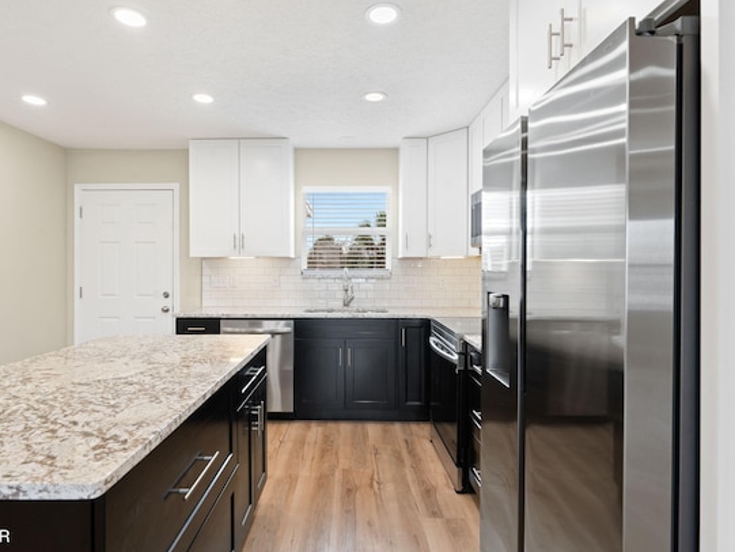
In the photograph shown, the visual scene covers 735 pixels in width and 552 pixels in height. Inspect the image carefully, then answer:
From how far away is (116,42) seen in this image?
227cm

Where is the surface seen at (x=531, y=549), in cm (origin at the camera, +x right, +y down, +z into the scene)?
(44, 74, 123)

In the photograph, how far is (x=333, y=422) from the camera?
383 centimetres

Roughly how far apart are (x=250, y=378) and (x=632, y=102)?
1809mm

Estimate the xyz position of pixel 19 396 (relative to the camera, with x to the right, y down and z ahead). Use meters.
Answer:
(-1.02, 0.35, 1.26)

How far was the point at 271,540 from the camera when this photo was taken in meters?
2.11

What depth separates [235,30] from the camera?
2.18 metres

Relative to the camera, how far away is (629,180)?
81 cm

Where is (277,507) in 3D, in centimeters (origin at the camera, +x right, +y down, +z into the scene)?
(-49, 126, 240)

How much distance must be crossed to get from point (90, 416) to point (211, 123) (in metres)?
3.01

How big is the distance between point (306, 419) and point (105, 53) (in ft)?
9.89

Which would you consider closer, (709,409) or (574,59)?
(709,409)

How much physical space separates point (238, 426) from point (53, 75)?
247cm

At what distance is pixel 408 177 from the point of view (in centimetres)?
406

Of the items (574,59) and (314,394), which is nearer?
(574,59)

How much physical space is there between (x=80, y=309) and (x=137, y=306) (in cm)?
58

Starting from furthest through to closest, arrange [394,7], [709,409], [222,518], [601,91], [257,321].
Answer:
[257,321], [394,7], [222,518], [601,91], [709,409]

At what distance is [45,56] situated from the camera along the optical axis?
2413 millimetres

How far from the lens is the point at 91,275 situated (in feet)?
14.3

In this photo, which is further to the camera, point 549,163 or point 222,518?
point 222,518

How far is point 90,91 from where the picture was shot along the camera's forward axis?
2.91 meters

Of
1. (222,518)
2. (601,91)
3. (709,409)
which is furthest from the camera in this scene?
(222,518)

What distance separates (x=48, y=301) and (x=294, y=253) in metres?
2.37
